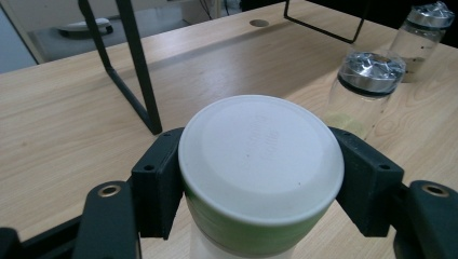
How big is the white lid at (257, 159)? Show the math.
Real size ~ 5.6 cm
Endpoints: (179, 149), (342, 170)
Size in pixels = sqrt((342 - 179)**2 + (170 - 149)**2) = 164 px
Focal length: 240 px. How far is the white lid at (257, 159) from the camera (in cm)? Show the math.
Distance from the camera = focal length * real size / size in pixels = 240 * 5.6 / 164 = 8.2 cm
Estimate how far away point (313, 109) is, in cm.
39.5
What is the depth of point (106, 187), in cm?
6.6
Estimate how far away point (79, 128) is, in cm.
35.6
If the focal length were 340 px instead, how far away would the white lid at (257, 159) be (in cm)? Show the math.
Distance from the camera = focal length * real size / size in pixels = 340 * 5.6 / 164 = 11.6 cm
